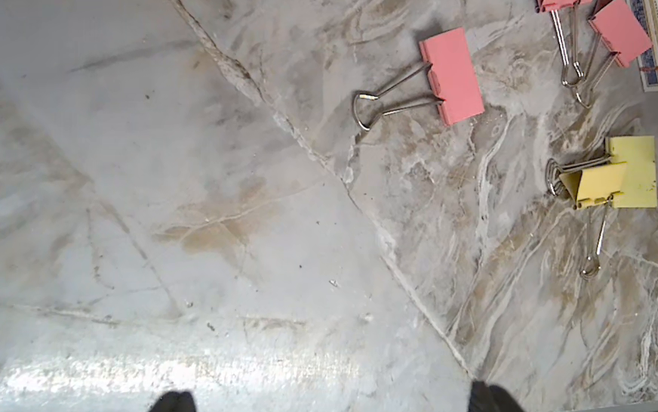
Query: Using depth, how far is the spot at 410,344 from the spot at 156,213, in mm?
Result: approx. 167mm
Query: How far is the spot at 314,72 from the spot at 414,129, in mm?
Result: approx. 73mm
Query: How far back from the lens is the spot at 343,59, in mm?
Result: approx. 276mm
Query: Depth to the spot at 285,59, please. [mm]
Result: approx. 261mm
